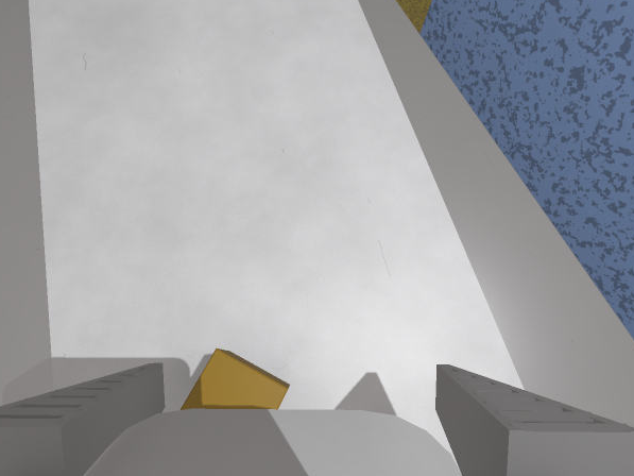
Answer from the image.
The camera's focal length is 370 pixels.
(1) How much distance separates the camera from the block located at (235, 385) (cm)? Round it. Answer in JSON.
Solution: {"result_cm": 16}
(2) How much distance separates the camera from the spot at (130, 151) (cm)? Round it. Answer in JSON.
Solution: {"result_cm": 23}
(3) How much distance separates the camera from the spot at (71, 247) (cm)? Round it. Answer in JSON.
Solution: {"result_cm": 21}
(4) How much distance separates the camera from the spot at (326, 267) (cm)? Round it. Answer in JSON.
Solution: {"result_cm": 21}
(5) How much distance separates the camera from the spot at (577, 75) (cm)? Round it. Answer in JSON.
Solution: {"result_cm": 49}
